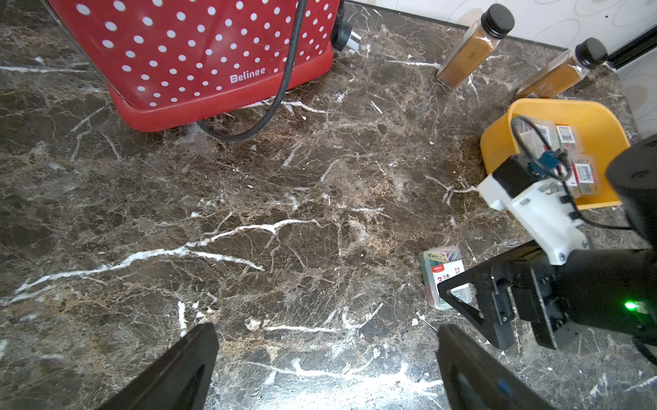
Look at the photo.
In gripper coordinates, the vertical delta from the gripper's pointing axis to the red dotted toaster is 4.1 inches up.
The red dotted toaster lies ahead of the gripper tips, along the gripper axis, by 7.3 inches.
The off-center distance of the red dotted toaster from the gripper centerline is 5.0 inches left.
